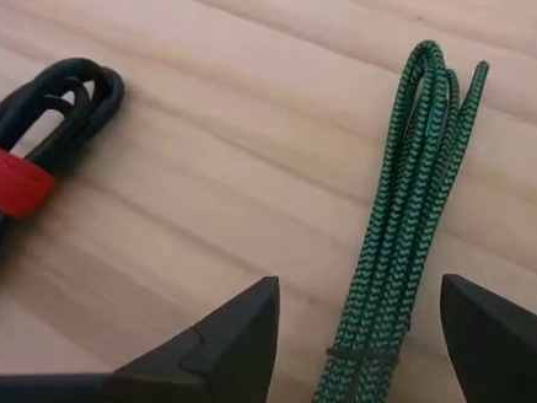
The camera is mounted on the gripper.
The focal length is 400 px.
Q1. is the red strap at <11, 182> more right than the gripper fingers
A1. no

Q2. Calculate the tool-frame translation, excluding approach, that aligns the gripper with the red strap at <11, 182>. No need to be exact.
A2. It's 12 centimeters to the left and 2 centimeters up.

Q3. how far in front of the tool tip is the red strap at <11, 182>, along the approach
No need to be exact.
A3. It's 4 centimeters.

